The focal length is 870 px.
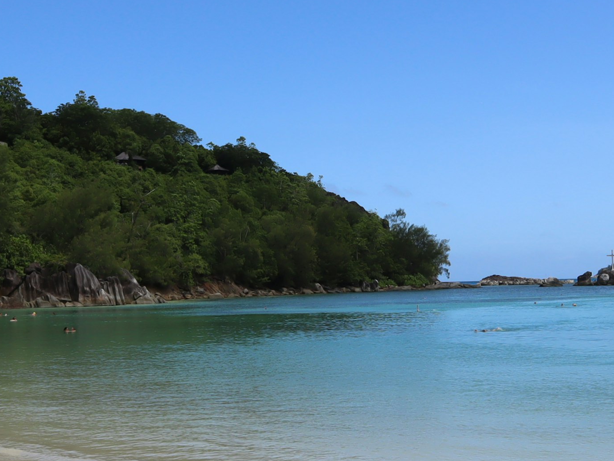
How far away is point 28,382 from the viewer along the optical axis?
78.1 ft

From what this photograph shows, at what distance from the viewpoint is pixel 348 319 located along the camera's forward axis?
59079 mm

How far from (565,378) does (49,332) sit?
102 ft

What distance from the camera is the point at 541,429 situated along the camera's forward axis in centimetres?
1529

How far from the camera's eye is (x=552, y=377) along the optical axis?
24.1 metres

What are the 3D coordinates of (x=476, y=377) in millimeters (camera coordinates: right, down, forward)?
(4877, 4176, 24399)

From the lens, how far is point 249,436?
15.0m

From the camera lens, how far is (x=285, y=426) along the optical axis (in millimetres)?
16100

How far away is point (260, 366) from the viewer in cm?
2782

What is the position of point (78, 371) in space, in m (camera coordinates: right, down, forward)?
(-6.63, 4.17, 26.76)

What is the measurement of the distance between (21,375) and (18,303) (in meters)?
58.8

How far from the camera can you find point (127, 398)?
20434 mm

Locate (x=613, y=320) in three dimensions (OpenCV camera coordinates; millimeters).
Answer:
(19684, 5769, 53912)

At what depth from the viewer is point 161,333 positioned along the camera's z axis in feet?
149
